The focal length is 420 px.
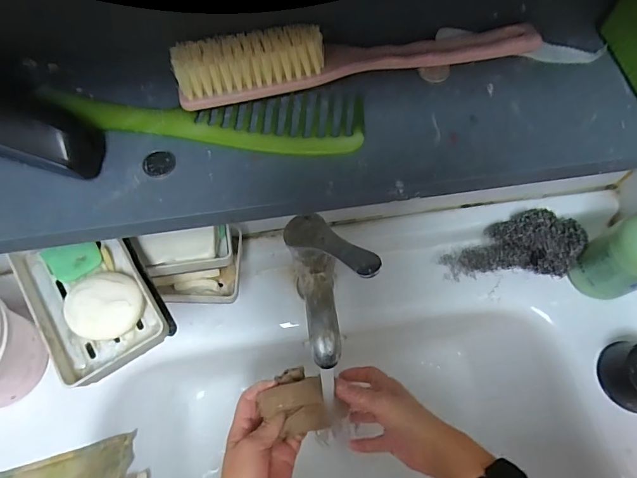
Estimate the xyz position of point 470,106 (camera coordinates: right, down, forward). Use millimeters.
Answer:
(95, -83, 261)

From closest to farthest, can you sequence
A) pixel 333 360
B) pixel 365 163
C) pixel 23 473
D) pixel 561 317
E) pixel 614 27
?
1. pixel 365 163
2. pixel 614 27
3. pixel 333 360
4. pixel 23 473
5. pixel 561 317

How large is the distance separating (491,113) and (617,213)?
1.350 feet

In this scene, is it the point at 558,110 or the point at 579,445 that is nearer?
the point at 558,110

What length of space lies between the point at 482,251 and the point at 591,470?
10.91 inches

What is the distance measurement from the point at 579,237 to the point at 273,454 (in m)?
0.438

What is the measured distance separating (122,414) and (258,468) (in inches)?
8.74

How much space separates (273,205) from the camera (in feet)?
0.781

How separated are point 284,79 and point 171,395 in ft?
1.585

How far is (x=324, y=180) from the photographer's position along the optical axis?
0.786ft

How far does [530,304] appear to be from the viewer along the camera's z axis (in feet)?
1.747

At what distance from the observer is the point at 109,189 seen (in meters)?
0.239

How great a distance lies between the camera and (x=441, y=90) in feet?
0.875

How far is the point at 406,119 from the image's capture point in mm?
257

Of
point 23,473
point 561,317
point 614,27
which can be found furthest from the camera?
point 561,317

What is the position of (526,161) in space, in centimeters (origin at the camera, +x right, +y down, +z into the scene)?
(12.3, -4.6, 24.8)

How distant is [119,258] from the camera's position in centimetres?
34.8

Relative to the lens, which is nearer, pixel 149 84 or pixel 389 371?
pixel 149 84

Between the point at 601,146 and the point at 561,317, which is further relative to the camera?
the point at 561,317

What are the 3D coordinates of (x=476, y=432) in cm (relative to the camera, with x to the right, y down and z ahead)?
(21.3, 26.1, 56.3)

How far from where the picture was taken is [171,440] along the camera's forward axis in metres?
0.562

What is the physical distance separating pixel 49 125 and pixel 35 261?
7.02 inches

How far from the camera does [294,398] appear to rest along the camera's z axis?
0.445m
